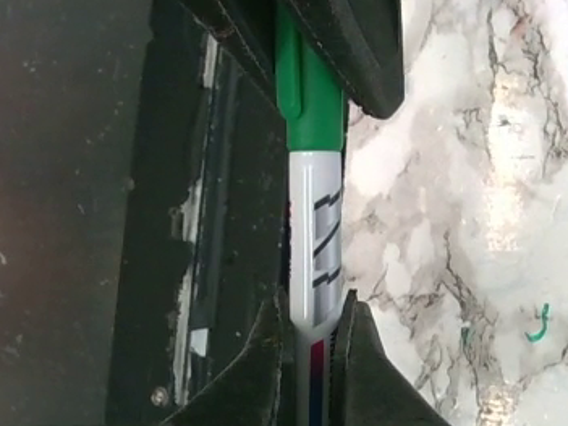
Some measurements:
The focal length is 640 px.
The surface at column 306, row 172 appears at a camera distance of 12.0 cm.
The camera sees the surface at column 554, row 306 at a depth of 27.2 cm.
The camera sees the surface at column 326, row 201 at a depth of 11.9 cm.
